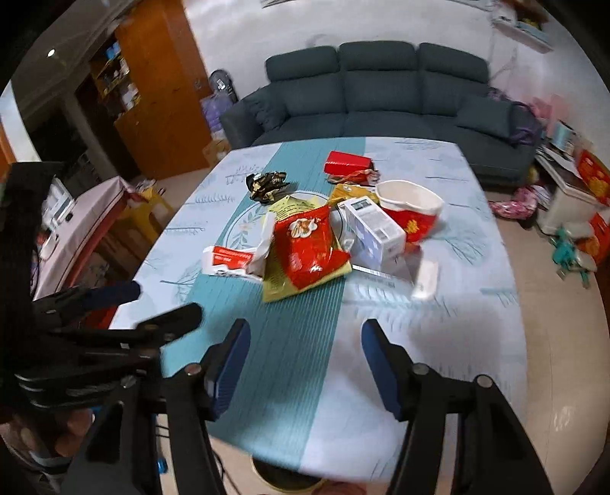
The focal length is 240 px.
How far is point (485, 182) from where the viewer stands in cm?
99.3

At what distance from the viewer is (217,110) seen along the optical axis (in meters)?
1.620

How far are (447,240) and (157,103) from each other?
2.545 meters

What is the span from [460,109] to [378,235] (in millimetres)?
1544

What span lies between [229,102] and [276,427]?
2.247m

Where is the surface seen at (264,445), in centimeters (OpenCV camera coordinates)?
(-4.2, 18.4, 17.9)

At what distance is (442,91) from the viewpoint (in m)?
1.076

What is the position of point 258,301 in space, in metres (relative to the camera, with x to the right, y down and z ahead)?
(-0.060, 0.049, 0.288)

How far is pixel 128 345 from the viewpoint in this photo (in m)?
0.083

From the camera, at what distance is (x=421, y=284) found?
0.245 m

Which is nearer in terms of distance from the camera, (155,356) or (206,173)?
(155,356)

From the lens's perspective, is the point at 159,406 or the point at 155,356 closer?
the point at 159,406

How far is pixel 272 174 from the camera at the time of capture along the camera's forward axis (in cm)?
39.0

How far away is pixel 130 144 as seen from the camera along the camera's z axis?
194.2 cm

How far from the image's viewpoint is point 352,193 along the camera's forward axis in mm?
355

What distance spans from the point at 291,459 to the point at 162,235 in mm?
470

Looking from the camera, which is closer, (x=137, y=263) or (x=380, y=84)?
(x=380, y=84)

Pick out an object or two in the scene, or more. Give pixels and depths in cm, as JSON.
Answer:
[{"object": "wooden cabinet", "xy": [160, 99], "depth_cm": 148.2}]
